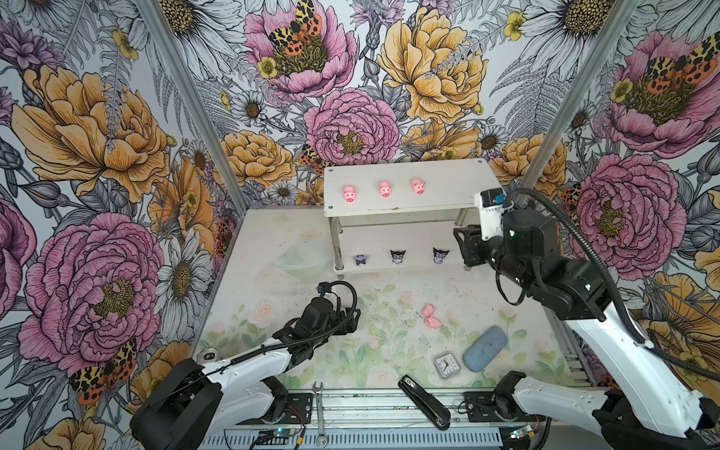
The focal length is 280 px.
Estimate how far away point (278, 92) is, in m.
0.894
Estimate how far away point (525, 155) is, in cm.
108.7
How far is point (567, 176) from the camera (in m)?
0.971
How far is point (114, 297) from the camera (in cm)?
62.7
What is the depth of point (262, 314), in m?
0.920
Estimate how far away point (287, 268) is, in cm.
103.3
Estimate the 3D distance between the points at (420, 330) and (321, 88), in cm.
82.0
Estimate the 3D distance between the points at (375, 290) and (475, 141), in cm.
64.8
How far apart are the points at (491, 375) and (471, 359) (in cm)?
7.7
